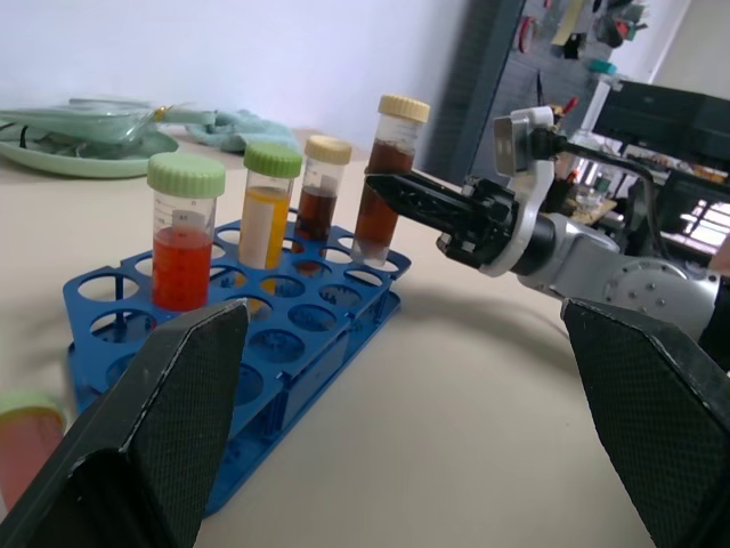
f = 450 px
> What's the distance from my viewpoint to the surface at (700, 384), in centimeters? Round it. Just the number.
6
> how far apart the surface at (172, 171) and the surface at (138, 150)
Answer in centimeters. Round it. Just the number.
43
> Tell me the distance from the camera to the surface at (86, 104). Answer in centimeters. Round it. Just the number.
59
